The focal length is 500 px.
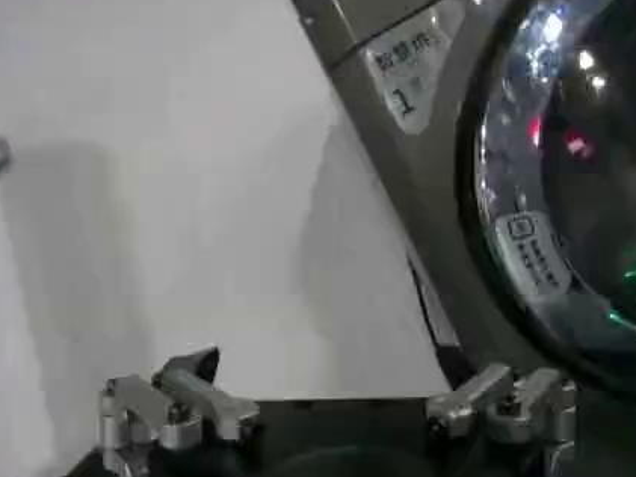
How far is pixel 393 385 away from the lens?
146.6 centimetres

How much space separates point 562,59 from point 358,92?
0.228 metres

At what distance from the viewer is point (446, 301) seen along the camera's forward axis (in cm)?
64.2

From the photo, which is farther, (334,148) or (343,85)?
(334,148)

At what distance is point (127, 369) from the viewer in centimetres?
155.7

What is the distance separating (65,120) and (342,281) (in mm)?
997

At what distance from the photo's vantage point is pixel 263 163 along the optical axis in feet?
4.878

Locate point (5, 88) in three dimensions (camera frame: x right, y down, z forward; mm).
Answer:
(-995, -477, 1557)

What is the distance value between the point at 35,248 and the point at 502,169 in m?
1.511

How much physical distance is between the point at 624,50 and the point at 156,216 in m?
1.287

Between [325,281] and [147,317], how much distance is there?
57.0 cm

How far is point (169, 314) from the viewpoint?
153.5cm

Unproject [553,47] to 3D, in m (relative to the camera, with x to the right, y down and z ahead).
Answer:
(0.254, -0.206, 0.540)

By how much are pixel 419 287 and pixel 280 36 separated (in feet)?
2.756

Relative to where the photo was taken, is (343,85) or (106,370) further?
(106,370)

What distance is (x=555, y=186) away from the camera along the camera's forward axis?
0.575 m

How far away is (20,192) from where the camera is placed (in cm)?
156.8

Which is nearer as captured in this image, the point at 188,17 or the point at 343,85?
the point at 343,85

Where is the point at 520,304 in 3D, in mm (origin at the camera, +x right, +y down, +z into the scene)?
(226, 73, 560)

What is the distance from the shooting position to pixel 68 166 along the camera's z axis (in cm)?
154.8

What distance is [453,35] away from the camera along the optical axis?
581 mm
